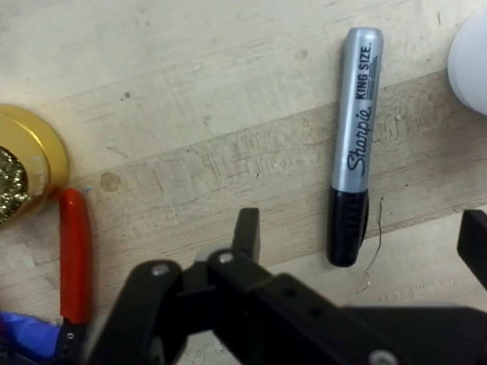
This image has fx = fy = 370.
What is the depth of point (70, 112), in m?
0.217
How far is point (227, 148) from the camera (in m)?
0.227
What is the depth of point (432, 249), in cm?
25.5
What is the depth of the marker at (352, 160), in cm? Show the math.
Actual size: about 13.9 cm
Endpoints: (343, 266), (364, 27)
Apparent size = sqrt((364 - 343)^2 + (266 - 27)^2) = 240 px
Distance = focal length * actual size / apparent size = 370 * 13.9 / 240 = 21.4 cm
